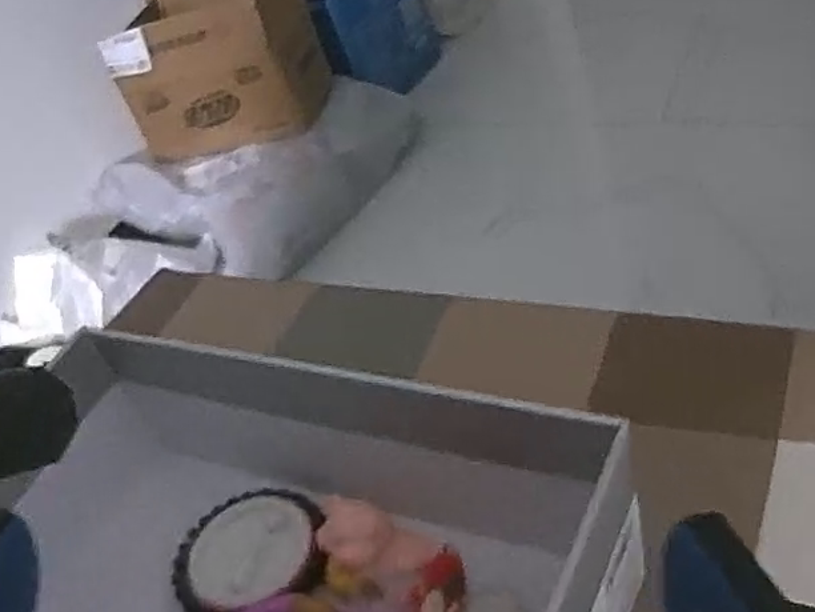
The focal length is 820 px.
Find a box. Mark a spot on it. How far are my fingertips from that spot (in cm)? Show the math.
Where the fingertips would meet: pixel (361, 515), depth ≈ 12.9 cm
Box: pixel (216, 62), depth ≈ 107.4 cm
Forward = object depth - fingertip depth = 107.4 - 12.9 = 94.5 cm
Right of the fingertips ≈ -18.8 cm
Down from the fingertips ≈ -34.3 cm
Straight-line distance = √(forward² + right² + down²) = √(94.5² + (-18.8)² + (-34.3)²) = 102.3 cm
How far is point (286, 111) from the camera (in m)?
1.108
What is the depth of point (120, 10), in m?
1.191
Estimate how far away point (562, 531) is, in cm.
19.9
